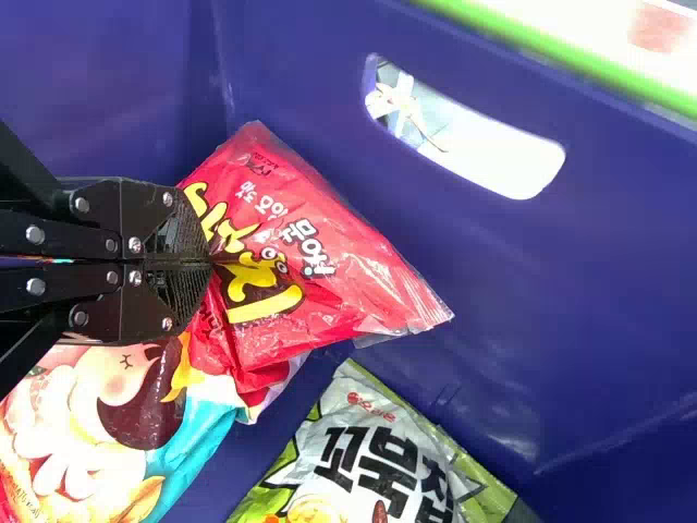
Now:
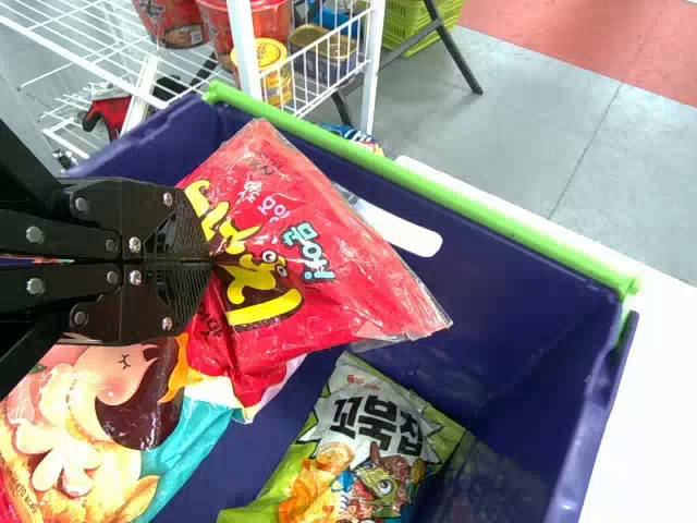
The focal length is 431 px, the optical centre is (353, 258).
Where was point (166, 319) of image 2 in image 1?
on the gripper
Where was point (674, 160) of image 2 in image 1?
out of view
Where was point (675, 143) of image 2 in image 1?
out of view
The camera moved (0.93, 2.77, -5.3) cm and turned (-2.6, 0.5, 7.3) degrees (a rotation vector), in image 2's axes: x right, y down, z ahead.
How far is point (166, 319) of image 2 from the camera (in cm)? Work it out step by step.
In image 1: it moves with the camera, so can't triangulate
Depth ≈ 15.8 cm
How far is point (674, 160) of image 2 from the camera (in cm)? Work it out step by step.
In image 1: out of view, so can't triangulate
Depth ≈ 169.2 cm
